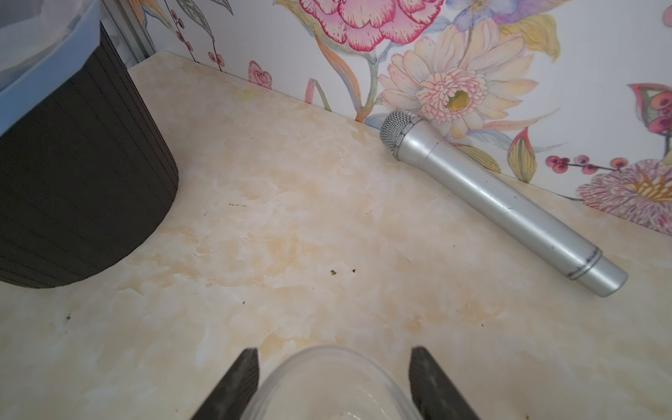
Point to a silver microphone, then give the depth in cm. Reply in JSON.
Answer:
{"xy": [503, 207], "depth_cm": 24.7}

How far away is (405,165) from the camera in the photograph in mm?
313

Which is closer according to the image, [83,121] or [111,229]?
[83,121]

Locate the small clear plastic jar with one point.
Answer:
[332,407]

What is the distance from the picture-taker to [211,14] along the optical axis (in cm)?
37.7

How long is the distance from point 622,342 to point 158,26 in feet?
2.237

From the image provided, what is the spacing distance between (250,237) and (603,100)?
0.313 meters

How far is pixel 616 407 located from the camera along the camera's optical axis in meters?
0.182

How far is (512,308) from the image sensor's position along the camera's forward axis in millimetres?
220

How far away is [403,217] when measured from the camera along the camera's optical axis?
0.895 feet

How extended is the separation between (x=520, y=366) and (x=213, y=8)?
49.4cm

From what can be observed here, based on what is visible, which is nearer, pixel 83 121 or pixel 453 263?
pixel 83 121

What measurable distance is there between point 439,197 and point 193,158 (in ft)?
0.942

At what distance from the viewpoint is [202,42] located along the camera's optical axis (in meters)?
0.425

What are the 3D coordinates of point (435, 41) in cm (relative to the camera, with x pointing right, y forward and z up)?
(9.0, 25.1, 14.2)

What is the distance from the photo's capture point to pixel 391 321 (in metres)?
0.218

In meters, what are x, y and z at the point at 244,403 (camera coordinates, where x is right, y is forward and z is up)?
(-0.027, 0.081, -0.054)

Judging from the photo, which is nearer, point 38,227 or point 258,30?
point 38,227

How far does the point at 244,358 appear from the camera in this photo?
0.281 feet
